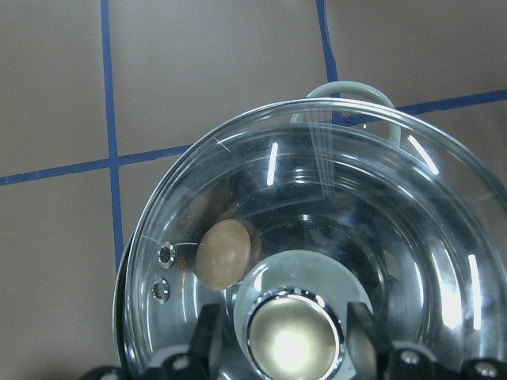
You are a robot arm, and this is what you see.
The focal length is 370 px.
left or right of the jaws: the smooth tan egg near (223, 257)
Tell me briefly.
=> Confirmed: left.
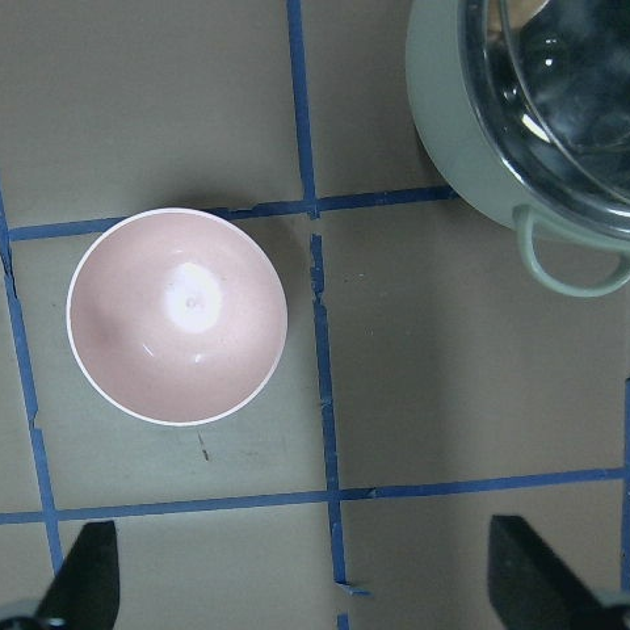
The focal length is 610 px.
left or right of the jaws: the pink bowl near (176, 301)
Tell me briefly.
=> Confirmed: left.
